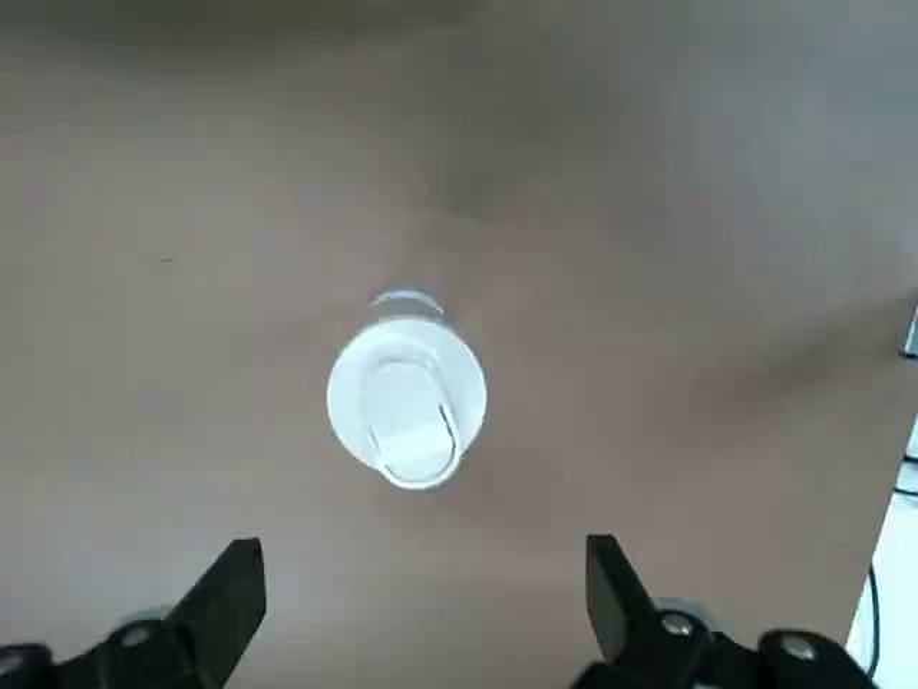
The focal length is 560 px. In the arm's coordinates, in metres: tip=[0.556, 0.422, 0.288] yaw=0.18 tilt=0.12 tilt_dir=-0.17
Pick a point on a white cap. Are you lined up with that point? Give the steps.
White cap: pixel (406, 383)
Where the gripper would land: (410, 362)
Gap right in the image ~ -0.005 m
Gap up in the image ~ 0.041 m (measured in the arm's xy plane; from this camera angle, the point appears below the landing spot)
Image right, in the arm's axes = (cos(yaw), sin(yaw)) = (cos(0.18), sin(0.18)) = (0.984, 0.179)
Image up, in the arm's axes = (-sin(yaw), cos(yaw)) = (-0.179, 0.984)
Move = gap right * image right + gap up * image up = -0.005 * (0.984, 0.179) + 0.041 * (-0.179, 0.984) = (-0.012, 0.039) m
Goal = tip + move = (0.556, 0.422) + (-0.012, 0.039) = (0.544, 0.461) m
Distance to move = sqrt((-0.012)**2 + 0.039**2) = 0.041 m
Lined up (within 0.02 m)? 0.041 >= 0.02, so no
